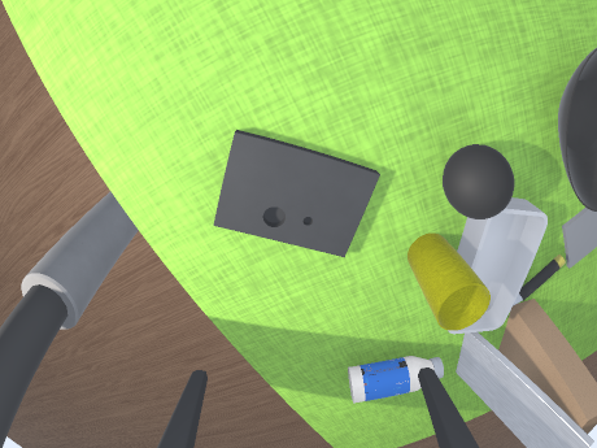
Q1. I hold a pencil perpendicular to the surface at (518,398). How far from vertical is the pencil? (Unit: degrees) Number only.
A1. 71

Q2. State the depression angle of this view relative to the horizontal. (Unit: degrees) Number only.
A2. 63

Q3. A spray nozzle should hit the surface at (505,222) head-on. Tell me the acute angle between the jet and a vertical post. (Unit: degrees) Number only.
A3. 0

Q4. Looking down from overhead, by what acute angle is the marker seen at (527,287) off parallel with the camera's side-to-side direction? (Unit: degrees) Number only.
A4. 46

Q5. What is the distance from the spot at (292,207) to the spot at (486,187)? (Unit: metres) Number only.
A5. 0.164

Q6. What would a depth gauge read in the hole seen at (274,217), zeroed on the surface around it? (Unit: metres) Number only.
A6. 0.009

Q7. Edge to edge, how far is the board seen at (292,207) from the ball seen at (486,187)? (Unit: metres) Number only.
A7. 0.057

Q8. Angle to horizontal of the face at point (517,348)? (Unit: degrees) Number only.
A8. 90

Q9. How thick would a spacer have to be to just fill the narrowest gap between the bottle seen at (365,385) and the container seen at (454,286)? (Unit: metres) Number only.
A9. 0.126

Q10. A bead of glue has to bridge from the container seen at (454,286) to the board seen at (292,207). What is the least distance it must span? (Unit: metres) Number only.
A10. 0.067

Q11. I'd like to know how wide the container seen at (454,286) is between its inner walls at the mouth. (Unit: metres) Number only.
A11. 0.051

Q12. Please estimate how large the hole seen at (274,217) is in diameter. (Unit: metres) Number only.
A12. 0.020

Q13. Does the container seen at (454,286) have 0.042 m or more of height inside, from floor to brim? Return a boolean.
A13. True

